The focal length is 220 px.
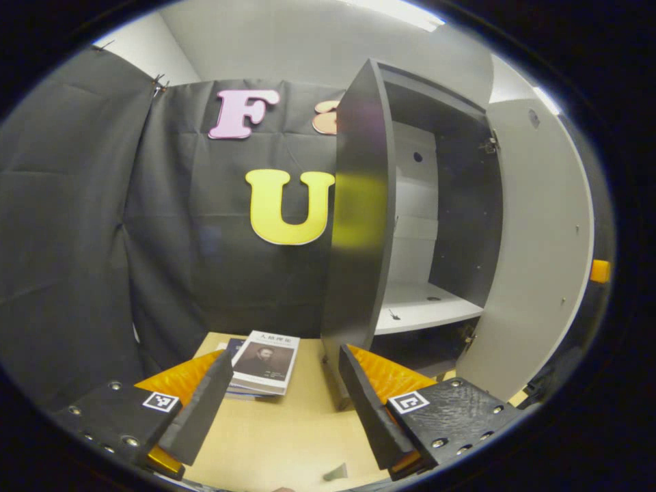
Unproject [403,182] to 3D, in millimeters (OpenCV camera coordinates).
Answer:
(260, -235, 673)

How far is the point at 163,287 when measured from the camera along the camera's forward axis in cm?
65.8

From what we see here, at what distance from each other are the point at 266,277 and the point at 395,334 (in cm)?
52.8

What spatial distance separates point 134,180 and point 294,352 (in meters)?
0.94

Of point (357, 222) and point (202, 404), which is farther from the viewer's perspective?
point (357, 222)

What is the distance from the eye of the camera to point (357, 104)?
427mm

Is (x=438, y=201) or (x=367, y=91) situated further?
(x=438, y=201)

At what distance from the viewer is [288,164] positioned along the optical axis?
2.600ft

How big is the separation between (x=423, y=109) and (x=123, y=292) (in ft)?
3.99

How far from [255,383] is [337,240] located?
1.597 feet

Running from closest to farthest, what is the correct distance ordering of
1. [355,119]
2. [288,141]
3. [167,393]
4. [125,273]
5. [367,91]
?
[167,393] → [367,91] → [355,119] → [125,273] → [288,141]

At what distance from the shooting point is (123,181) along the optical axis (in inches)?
20.44

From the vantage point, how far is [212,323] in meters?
0.75

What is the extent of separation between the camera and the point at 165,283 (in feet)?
2.18

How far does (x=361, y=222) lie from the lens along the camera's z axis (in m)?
0.45

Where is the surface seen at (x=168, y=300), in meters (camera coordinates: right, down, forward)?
(-0.618, 0.249, 0.666)

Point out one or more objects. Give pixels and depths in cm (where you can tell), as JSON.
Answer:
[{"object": "wooden table", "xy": [287, 437]}, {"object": "book", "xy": [265, 361], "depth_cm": 51.2}, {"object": "pale door", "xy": [533, 260]}, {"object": "white shelf", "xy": [424, 307], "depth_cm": 51.3}]

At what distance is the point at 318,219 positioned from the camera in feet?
2.62
